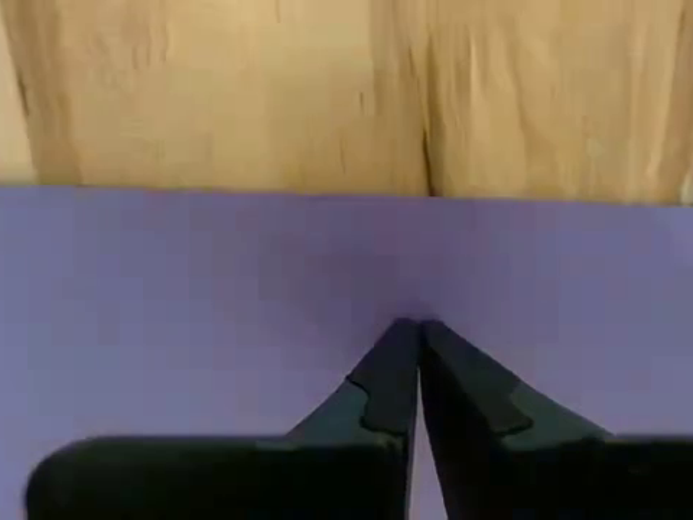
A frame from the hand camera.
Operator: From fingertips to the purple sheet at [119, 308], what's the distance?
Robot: 6.8 centimeters
